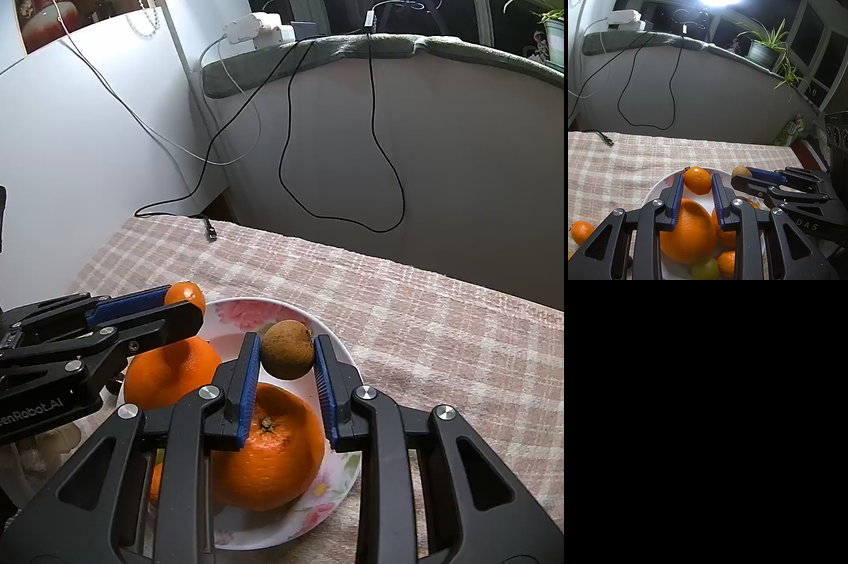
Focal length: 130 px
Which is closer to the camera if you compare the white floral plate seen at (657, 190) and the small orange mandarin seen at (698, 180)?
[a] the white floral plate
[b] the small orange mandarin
[b]
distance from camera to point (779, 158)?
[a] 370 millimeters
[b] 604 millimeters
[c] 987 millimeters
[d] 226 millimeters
[a]
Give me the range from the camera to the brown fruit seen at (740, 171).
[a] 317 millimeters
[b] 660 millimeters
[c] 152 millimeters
[c]
